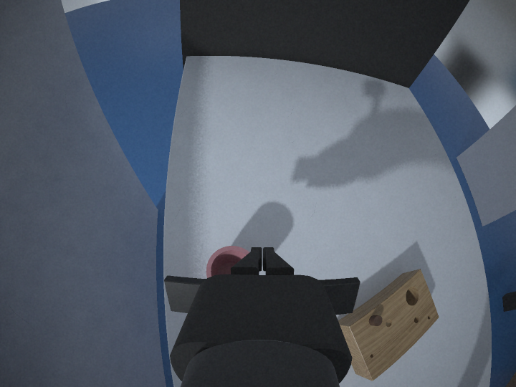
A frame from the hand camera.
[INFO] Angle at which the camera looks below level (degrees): 63
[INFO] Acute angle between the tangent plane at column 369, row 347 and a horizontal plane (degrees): 0
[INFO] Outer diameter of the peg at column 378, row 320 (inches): 0.5
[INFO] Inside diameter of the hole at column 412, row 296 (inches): 1.0
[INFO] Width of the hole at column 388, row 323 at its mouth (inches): 0.4
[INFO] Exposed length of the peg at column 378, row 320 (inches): 0.4
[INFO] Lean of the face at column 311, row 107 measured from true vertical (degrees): 90
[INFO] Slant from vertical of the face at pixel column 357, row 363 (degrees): 0
